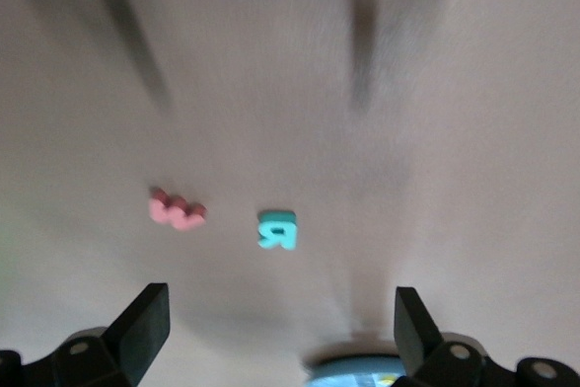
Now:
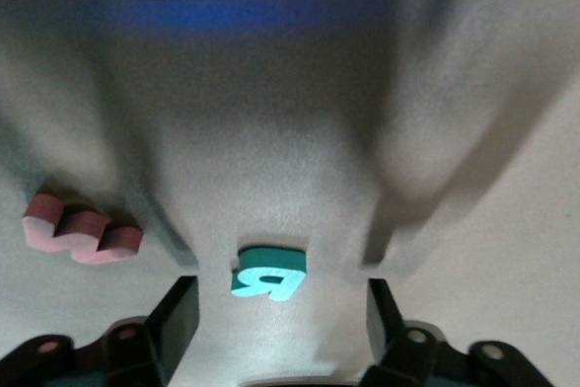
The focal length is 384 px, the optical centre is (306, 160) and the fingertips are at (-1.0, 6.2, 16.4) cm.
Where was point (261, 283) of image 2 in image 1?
[273, 234]
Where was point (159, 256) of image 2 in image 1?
[216, 222]
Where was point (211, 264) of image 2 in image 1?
[244, 224]
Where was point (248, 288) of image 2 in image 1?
[266, 239]
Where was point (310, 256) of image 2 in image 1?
[297, 213]
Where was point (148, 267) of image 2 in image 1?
[212, 232]
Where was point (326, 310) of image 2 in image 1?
[332, 257]
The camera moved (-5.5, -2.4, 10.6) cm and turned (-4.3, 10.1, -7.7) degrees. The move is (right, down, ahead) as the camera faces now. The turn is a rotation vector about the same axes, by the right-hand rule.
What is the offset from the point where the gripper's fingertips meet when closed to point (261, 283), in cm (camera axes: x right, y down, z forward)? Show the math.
In image 1: (273, 234)
Lens distortion: small
Corrected for the turn = (273, 234) rotated by (4.3, -10.1, 7.7) degrees = (196, 197)
Parallax in y = 197 - 283 = -86 px
Pixels from centre = 197 - 160 = 37 px
Depth = (focal length · move down - pixels from centre · move ahead) / parallax = (384 · (-2.4) - 37 · 10.6) / (-86) = (-921.6 - 392.2) / (-86) = -1313.8 / (-86) = 15.3 cm
Right of the camera = (x - centre x) · depth / focal length = (261 - 306) · 15.3 / 384 = -1.8 cm
Down from the camera = (y - centre y) · depth / focal length = (283 - 160) · 15.3 / 384 = 4.9 cm
Offset = (right, down, depth) - fingertips = (-1.8, 4.9, 15.3) - (-1.0, 6.2, 16.4) = (-0.8, -1.3, -1.1) cm
Would the fingertips close on that exact spot? maybe
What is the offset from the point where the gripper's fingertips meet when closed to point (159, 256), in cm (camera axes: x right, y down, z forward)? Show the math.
In image 1: (216, 222)
Lens distortion: small
Corrected for the turn = (216, 222) rotated by (4.3, -10.1, 7.7) degrees = (136, 178)
Parallax in y = 178 - 256 = -78 px
Pixels from centre = 178 - 160 = 18 px
Depth = (focal length · move down - pixels from centre · move ahead) / parallax = (384 · (-2.4) - 18 · 10.6) / (-78) = (-921.6 - 190.8) / (-78) = -1112.4 / (-78) = 14.3 cm
Right of the camera = (x - centre x) · depth / focal length = (159 - 306) · 14.3 / 384 = -5.5 cm
Down from the camera = (y - centre y) · depth / focal length = (256 - 160) · 14.3 / 384 = 3.6 cm
Offset = (right, down, depth) - fingertips = (-5.5, 3.6, 14.3) - (-1.0, 6.2, 16.4) = (-4.5, -2.6, -2.1) cm
Would the fingertips close on that exact spot? no
